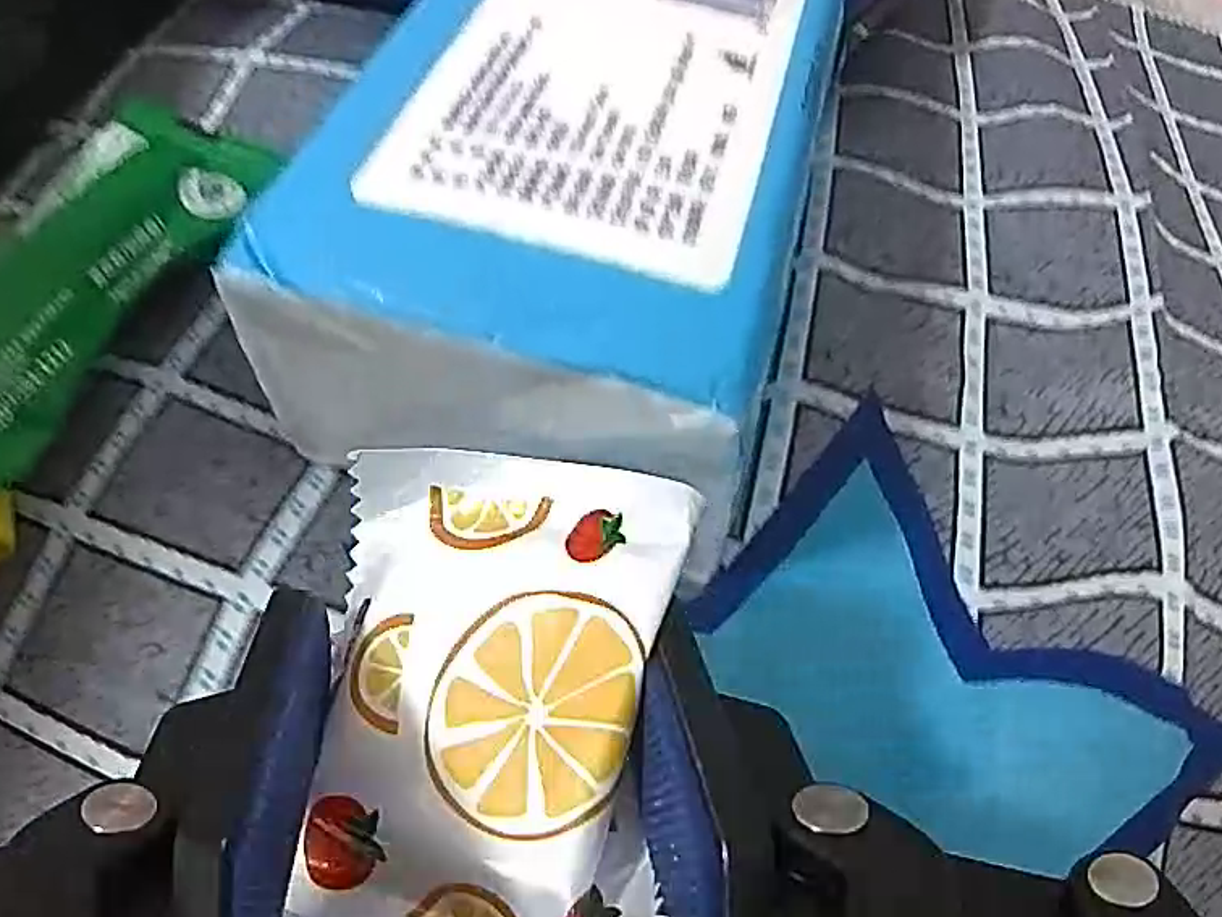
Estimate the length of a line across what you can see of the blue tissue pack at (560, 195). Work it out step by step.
Actual span ≈ 8.7 cm
Endpoints: (314, 134), (793, 254)
Apparent span = √((793 − 314)² + (254 − 134)²) = 494 px
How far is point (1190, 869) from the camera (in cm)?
12.4
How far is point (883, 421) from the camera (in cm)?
19.7
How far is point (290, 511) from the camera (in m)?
0.19
